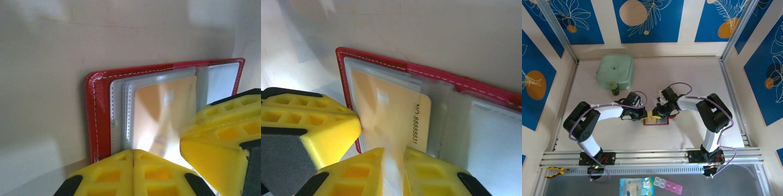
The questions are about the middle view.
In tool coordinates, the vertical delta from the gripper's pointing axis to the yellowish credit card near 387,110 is 3 cm up.
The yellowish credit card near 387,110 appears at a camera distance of 9 cm.
